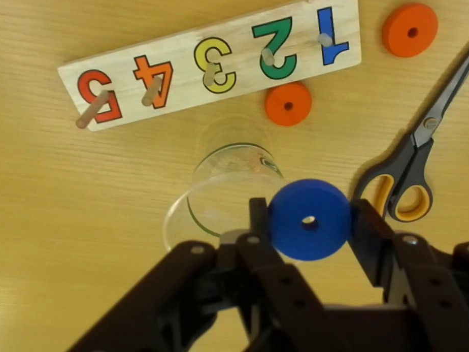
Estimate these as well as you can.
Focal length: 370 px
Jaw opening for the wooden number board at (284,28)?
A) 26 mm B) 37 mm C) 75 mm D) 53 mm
D
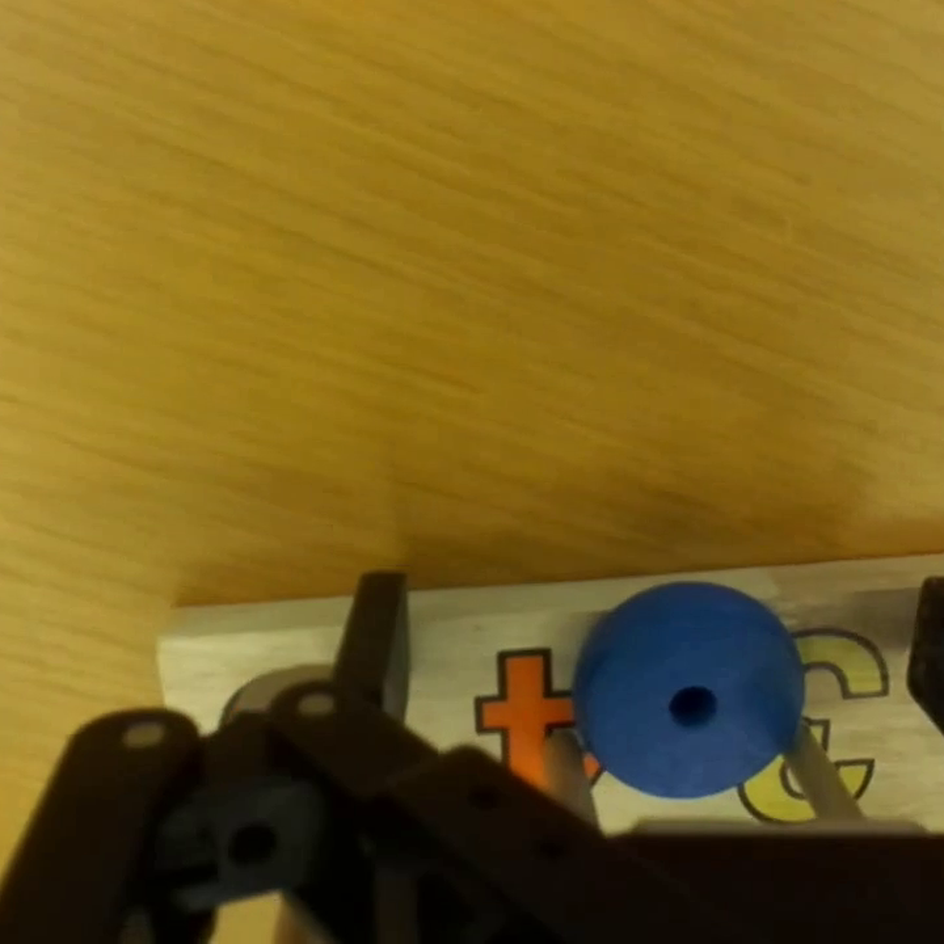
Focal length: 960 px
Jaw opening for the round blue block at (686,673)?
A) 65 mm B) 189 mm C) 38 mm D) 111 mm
C
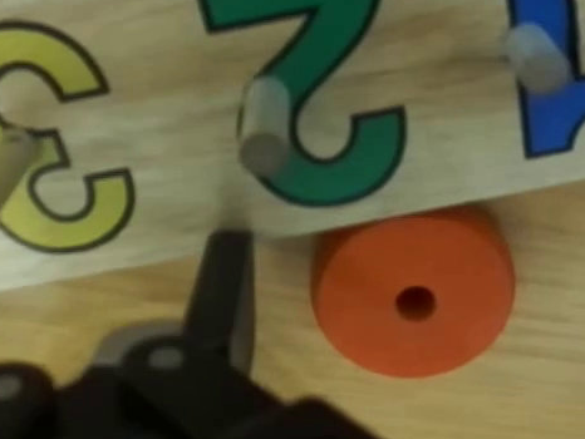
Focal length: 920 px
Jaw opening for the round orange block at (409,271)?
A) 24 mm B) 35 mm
B
